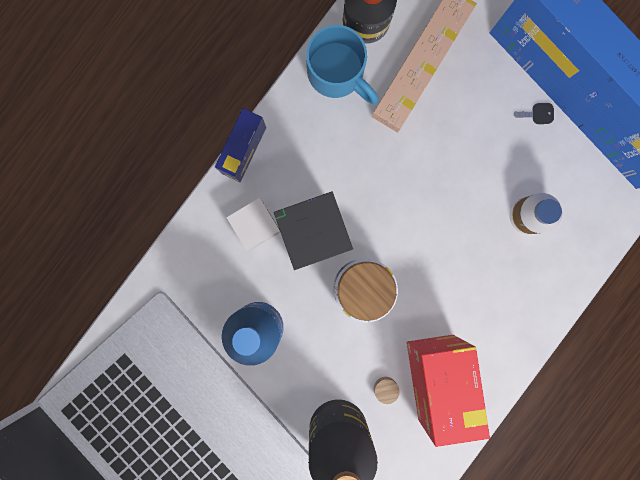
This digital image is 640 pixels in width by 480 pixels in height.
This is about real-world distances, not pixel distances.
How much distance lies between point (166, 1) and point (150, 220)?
19.22 inches

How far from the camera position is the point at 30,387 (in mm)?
1838

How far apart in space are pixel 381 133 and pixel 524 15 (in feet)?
0.779

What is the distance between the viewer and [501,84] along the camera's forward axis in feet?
3.649

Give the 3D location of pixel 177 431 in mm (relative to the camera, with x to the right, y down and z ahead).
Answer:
(-185, 249, 1087)

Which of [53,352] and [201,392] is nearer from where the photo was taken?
[201,392]

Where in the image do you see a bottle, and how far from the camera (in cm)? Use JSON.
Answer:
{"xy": [252, 333], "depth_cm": 90.6}

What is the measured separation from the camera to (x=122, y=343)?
1.089 metres

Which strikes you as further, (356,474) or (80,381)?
(80,381)

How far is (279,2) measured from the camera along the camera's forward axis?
1.862 m

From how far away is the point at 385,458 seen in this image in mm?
1099

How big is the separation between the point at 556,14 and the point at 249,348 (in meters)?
0.496

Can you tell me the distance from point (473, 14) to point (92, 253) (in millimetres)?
1069

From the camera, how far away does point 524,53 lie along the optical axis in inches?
42.04

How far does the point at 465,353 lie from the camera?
94.6 cm

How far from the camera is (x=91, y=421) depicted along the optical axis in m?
1.086

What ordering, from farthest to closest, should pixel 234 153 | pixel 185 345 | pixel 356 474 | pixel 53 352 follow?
pixel 53 352, pixel 185 345, pixel 234 153, pixel 356 474

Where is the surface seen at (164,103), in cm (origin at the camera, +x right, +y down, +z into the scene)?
(-34.5, -30.3, 185.5)
